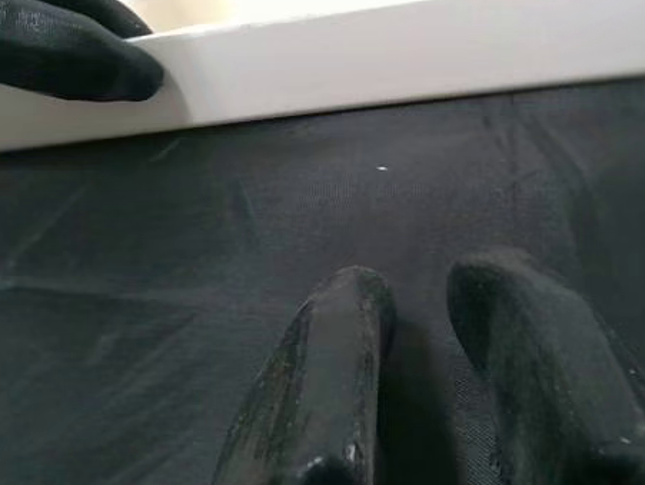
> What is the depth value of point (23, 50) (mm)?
152 millimetres
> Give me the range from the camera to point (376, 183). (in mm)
146 millimetres
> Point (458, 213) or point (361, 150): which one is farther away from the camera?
point (361, 150)
